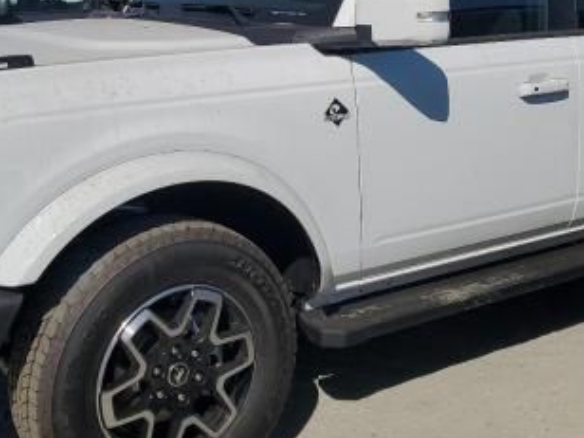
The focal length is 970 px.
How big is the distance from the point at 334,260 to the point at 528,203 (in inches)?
39.6

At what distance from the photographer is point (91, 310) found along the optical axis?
9.15 ft

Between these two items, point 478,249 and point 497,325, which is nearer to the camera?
point 478,249

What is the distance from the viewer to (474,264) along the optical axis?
391 cm

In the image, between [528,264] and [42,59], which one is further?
[528,264]

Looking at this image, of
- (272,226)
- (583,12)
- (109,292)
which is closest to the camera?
(109,292)

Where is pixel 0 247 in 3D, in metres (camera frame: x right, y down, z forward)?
(-0.82, 0.08, 2.71)

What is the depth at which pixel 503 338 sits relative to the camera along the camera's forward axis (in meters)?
4.60

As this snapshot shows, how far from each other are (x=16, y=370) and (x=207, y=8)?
1.77 meters

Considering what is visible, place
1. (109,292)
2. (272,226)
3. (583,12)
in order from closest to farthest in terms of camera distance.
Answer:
(109,292) < (272,226) < (583,12)

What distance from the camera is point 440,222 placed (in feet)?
12.0

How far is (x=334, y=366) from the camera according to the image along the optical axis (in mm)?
4265

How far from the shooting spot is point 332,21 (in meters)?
3.47

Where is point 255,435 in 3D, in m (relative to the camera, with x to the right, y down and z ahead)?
(-0.12, 0.71, 3.25)

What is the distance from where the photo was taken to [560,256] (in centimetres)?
415

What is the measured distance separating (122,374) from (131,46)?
1.07 meters

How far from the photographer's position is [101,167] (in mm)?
2841

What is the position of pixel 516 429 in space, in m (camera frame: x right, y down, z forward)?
(0.84, 0.78, 3.71)

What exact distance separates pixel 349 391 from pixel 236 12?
63.2 inches

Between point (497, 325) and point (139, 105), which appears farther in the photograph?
point (497, 325)

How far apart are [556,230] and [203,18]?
68.6 inches

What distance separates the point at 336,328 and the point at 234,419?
45cm

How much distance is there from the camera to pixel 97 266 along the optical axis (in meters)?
2.83
